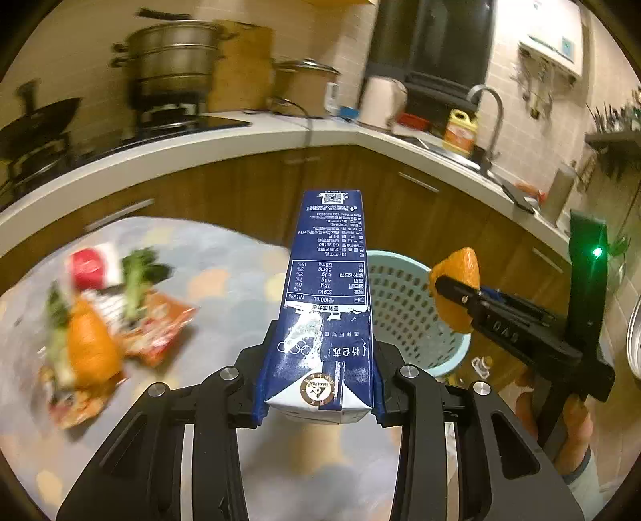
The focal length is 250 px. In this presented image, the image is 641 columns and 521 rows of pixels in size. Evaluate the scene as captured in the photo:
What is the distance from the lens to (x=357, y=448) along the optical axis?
6.56 inches

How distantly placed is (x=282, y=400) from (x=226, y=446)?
0.093 feet

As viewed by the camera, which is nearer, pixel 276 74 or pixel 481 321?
pixel 481 321

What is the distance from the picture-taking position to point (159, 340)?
17.8cm

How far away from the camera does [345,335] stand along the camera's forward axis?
85 millimetres

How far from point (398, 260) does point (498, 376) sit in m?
0.746

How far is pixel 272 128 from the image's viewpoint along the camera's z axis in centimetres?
54.1

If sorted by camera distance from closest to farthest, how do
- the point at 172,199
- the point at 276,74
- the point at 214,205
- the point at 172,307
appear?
the point at 172,307
the point at 172,199
the point at 214,205
the point at 276,74

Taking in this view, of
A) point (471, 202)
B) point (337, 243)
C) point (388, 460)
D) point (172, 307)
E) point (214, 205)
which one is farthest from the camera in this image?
point (471, 202)

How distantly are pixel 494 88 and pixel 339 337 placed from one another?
4.508ft

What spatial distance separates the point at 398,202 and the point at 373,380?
80.0 cm

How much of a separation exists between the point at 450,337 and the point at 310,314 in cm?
39.5

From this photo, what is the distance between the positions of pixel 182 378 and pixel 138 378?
0.047 meters

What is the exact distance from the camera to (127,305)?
7.86 inches

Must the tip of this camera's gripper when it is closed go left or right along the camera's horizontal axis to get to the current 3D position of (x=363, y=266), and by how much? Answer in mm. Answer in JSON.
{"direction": "right", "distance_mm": 19}

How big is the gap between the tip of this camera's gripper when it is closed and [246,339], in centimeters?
12.8

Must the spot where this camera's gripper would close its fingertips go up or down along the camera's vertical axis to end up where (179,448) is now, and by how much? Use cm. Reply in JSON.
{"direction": "down", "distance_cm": 2.3}

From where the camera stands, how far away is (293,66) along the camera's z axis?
68.5cm

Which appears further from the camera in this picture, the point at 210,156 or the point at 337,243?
the point at 210,156

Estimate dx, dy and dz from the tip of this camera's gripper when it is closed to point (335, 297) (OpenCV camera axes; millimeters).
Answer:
(6, -22, -36)

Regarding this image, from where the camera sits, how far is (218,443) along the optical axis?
4.4 centimetres

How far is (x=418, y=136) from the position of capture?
1.055 m

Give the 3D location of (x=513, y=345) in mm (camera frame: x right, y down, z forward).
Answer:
(112, 47, 105)

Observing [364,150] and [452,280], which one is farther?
[364,150]

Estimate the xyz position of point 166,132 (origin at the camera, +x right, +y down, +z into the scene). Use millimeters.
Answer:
(-350, -303, 420)

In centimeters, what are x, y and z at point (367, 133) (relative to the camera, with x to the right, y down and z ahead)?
(16.4, -46.3, 76.6)

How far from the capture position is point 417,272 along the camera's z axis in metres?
0.476
